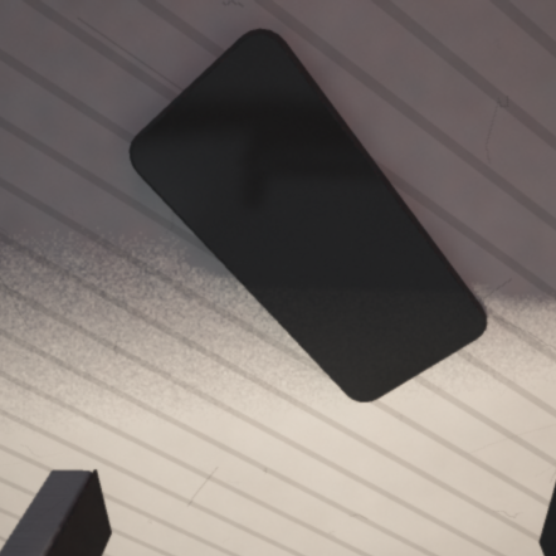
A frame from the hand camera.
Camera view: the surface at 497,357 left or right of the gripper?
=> Right
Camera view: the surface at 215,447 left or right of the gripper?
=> Left
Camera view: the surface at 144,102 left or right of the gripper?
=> Left
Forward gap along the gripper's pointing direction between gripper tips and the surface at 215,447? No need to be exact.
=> 13 centimeters
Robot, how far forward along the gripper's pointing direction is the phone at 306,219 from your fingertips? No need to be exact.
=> 12 centimeters
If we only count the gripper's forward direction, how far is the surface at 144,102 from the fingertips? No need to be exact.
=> 13 centimeters
